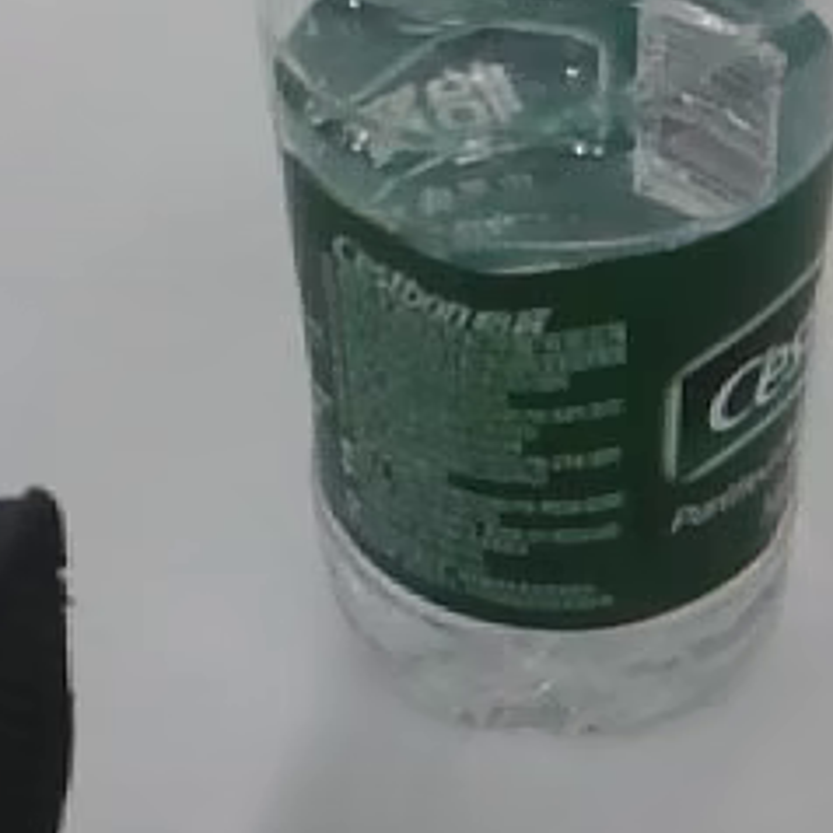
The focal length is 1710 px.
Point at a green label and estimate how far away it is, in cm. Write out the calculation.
Position in the image: (554, 449)
Edge pixels: (315, 395), (802, 389)
Apparent size = sqrt((802 - 315)^2 + (395 - 389)^2) = 487 px
Actual size ≈ 5.1 cm
Distance from the camera = focal length * actual size / apparent size = 1710 * 5.1 / 487 = 17.9 cm
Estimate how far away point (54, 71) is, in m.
0.311
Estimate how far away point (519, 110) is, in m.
0.150
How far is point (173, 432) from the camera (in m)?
0.244
